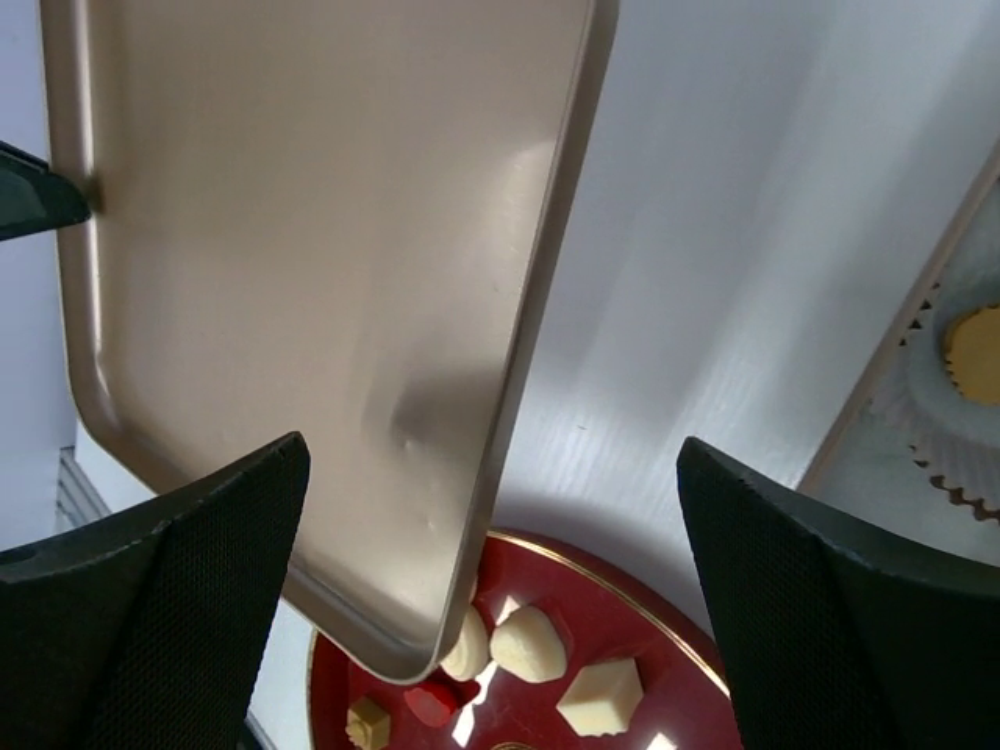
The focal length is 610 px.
lateral correction for the red plate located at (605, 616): Right: 4.6 cm
the red plate distance to camera: 25.4 cm
